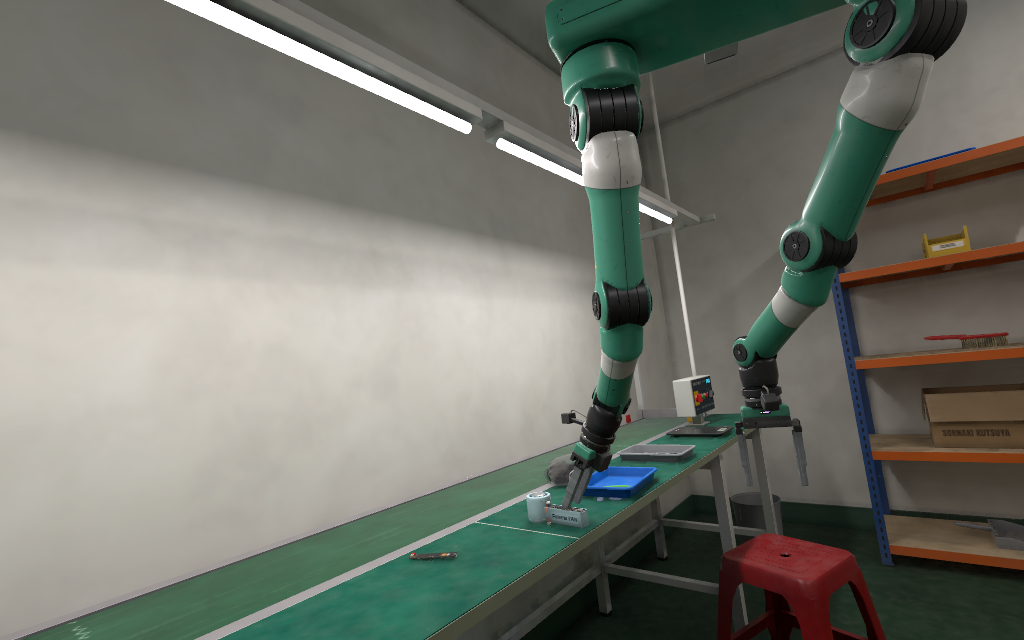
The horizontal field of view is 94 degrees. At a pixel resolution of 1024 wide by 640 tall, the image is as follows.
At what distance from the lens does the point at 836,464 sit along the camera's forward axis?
271.9 centimetres

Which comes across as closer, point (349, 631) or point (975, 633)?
point (349, 631)

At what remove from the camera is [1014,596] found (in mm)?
1850

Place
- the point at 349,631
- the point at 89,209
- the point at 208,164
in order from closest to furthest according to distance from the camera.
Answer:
the point at 349,631, the point at 89,209, the point at 208,164

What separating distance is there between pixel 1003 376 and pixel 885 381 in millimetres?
452

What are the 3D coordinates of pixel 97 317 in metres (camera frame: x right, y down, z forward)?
(-0.855, -0.005, 0.984)

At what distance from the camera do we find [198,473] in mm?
1078

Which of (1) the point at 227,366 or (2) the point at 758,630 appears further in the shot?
(2) the point at 758,630

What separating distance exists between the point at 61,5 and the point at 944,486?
378.4cm

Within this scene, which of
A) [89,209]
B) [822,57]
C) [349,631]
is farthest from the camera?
[822,57]

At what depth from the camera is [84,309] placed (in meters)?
0.97

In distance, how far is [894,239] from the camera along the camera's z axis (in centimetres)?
256.7

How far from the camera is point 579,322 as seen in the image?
8.059 feet

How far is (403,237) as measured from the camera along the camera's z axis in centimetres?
164.3

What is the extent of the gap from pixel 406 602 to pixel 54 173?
1084 millimetres

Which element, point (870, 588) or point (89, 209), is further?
point (870, 588)

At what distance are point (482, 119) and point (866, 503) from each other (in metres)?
2.91

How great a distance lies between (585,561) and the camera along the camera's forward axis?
2175mm

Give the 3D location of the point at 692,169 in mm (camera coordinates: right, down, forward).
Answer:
(1231, -1026, 3252)

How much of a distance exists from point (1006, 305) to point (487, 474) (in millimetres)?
2627

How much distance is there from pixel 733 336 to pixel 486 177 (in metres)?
1.98

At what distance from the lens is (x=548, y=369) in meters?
2.18

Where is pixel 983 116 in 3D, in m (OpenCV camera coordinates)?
(2.328, -1.005, 2.355)
